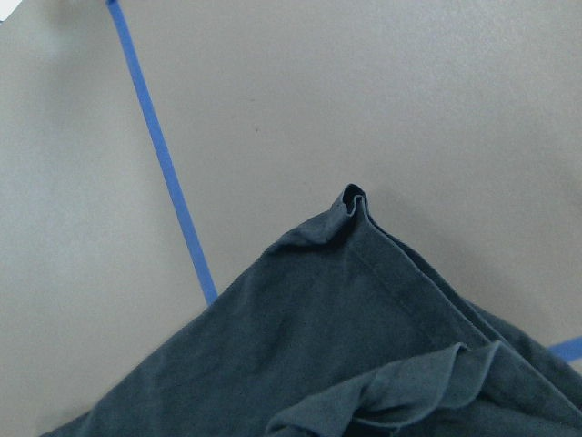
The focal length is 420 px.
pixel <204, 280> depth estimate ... 284 millimeters
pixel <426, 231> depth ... 238 millimeters
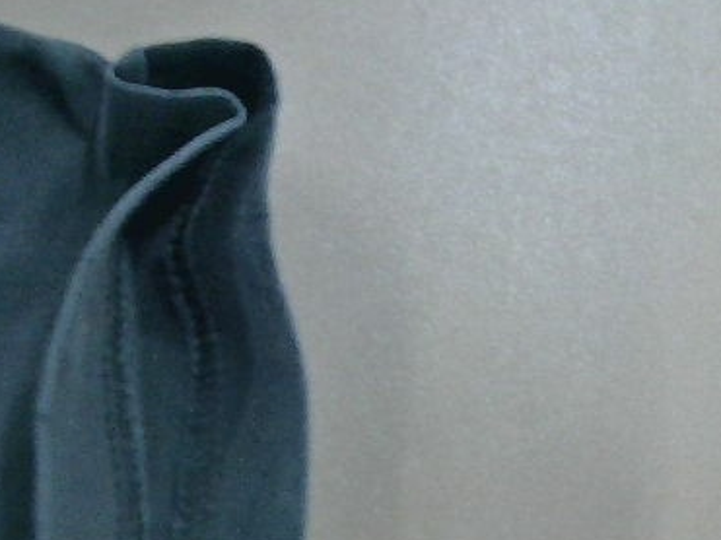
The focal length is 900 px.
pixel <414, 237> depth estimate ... 178 millimeters
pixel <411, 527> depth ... 165 millimeters
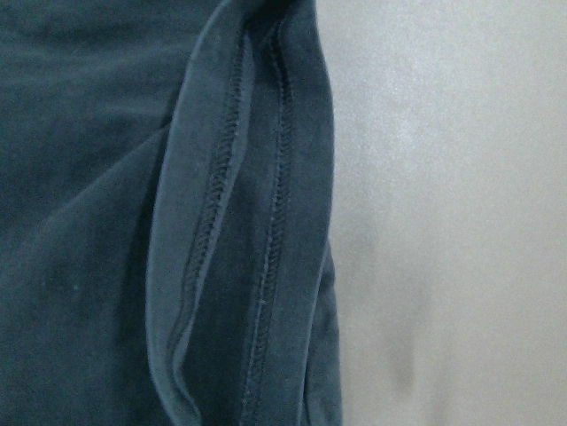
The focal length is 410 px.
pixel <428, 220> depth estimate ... 179 millimeters
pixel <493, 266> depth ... 182 millimeters
